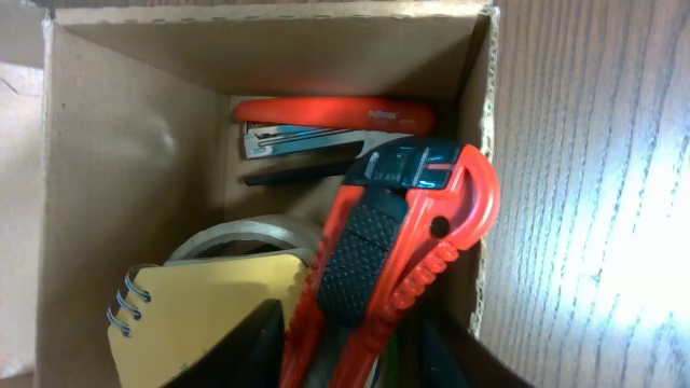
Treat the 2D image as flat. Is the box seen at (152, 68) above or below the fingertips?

Above.

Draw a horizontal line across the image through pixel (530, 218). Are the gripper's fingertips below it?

Yes.

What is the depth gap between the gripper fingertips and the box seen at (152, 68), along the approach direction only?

About 0.088 meters.

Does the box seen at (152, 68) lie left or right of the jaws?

Left.

